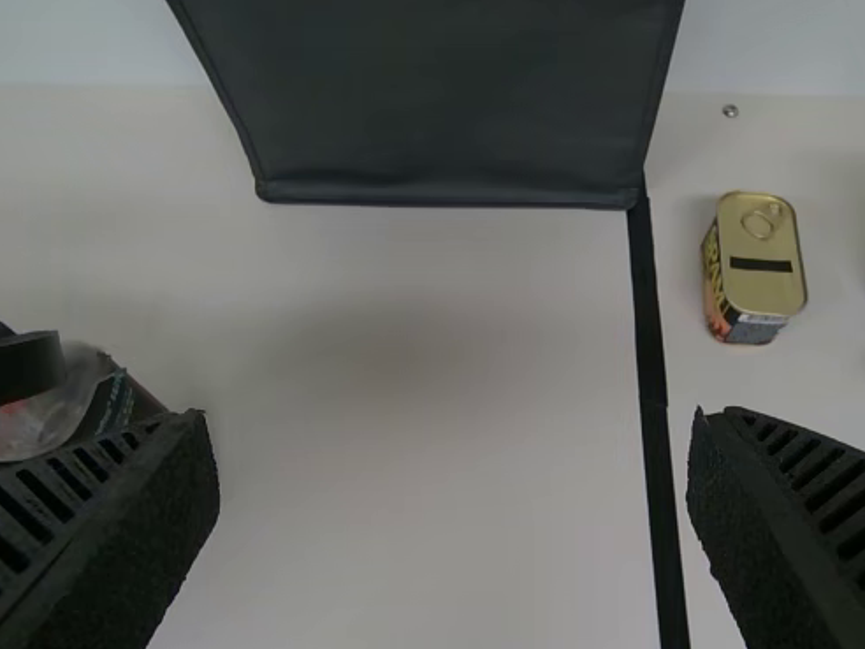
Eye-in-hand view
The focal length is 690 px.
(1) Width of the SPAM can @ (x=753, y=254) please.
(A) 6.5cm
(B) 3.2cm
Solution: (A) 6.5cm
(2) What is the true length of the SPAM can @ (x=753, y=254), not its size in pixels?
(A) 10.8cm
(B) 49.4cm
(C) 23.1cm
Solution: (A) 10.8cm
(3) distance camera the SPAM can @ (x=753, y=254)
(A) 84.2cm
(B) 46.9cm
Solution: (B) 46.9cm
